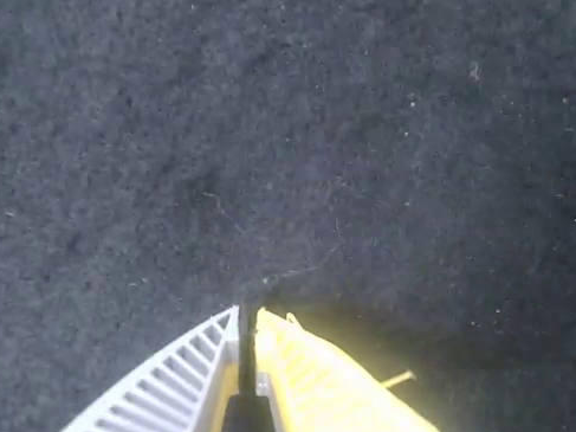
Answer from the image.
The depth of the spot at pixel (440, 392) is 139 millimeters.
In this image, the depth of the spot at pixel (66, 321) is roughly 149 millimeters.
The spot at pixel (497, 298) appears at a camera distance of 140 millimeters.
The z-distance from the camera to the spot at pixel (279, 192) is 148 millimeters.
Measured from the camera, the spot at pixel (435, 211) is 144 millimeters away.
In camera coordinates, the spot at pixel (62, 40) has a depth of 156 millimeters.
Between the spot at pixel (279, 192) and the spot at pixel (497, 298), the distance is 65 millimeters.
